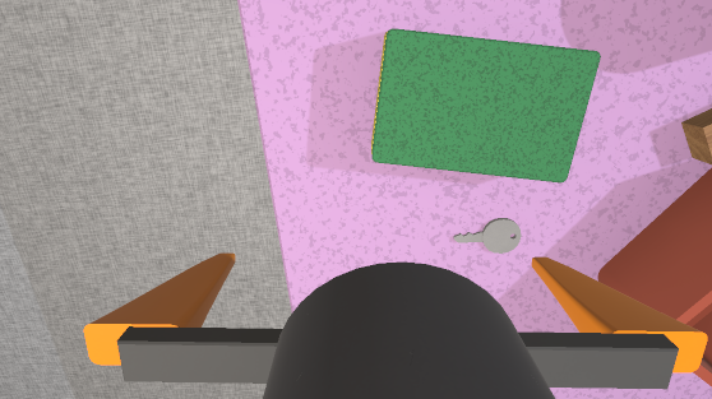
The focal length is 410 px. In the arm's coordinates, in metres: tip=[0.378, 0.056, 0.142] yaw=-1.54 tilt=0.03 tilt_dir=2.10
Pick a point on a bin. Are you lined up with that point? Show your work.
Bin: at (703, 268)
Where the gripper would land: (375, 157)
Gap right in the picture ≈ 0.186 m
Gap up in the picture ≈ -0.047 m
Picture right, in the arm's axes = (cos(yaw), sin(yaw)) = (cos(-1.54), sin(-1.54)) = (0.031, -1.000)
Picture up, in the arm's axes = (-sin(yaw), cos(yaw)) = (1.000, 0.031)
Move = gap right * picture right + gap up * picture up = 0.186 * (0.031, -1.000) + (-0.047) * (1.000, 0.031) = (-0.041, -0.187) m
Target = tip + move = (0.378, 0.056) + (-0.041, -0.187) = (0.337, -0.131) m
Distance to move = sqrt((-0.041)^2 + (-0.187)^2) = 0.191 m
Lined up (within 0.02 m)? 0.191 >= 0.02, so no
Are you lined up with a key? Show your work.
Key: at (495, 236)
Where the gripper would land: (375, 157)
Gap right in the picture ≈ 0.084 m
Gap up in the picture ≈ -0.054 m
Picture right, in the arm's axes = (cos(yaw), sin(yaw)) = (cos(-1.54), sin(-1.54)) = (0.031, -1.000)
Picture up, in the arm's axes = (-sin(yaw), cos(yaw)) = (1.000, 0.031)
Move = gap right * picture right + gap up * picture up = 0.084 * (0.031, -1.000) + (-0.054) * (1.000, 0.031) = (-0.051, -0.086) m
Target = tip + move = (0.378, 0.056) + (-0.051, -0.086) = (0.327, -0.030) m
Distance to move = sqrt((-0.051)^2 + (-0.086)^2) = 0.100 m
Lined up (within 0.02 m)? 0.100 >= 0.02, so no
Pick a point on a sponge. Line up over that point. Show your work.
Sponge: at (480, 105)
Where the gripper would land: (375, 157)
Gap right in the picture ≈ 0.056 m
Gap up in the picture ≈ 0.040 m
Picture right, in the arm's axes = (cos(yaw), sin(yaw)) = (cos(-1.54), sin(-1.54)) = (0.031, -1.000)
Picture up, in the arm's axes = (-sin(yaw), cos(yaw)) = (1.000, 0.031)
Move = gap right * picture right + gap up * picture up = 0.056 * (0.031, -1.000) + 0.040 * (1.000, 0.031) = (0.042, -0.055) m
Target = tip + move = (0.378, 0.056) + (0.042, -0.055) = (0.420, 0.001) m
Distance to move = sqrt(0.042^2 + (-0.055)^2) = 0.069 m
Lined up already (within 0.02 m)? 0.069 >= 0.02, so no
